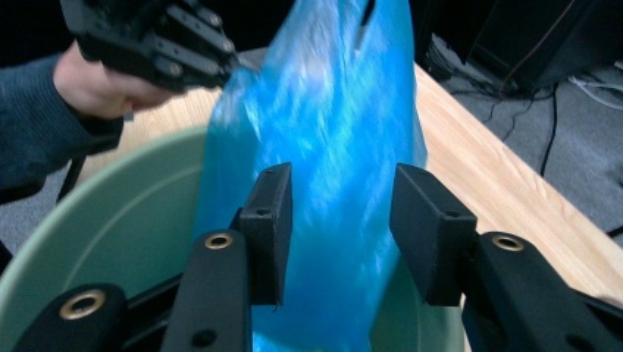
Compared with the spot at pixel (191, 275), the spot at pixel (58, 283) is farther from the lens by 4.7 in.
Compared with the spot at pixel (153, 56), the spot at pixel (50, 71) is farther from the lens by 2.1 in.
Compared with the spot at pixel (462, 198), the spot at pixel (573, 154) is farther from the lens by 34.7 in.
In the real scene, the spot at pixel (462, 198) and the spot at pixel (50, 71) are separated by 18.0 in, point to point.
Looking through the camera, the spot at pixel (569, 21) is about 46.0 in away.
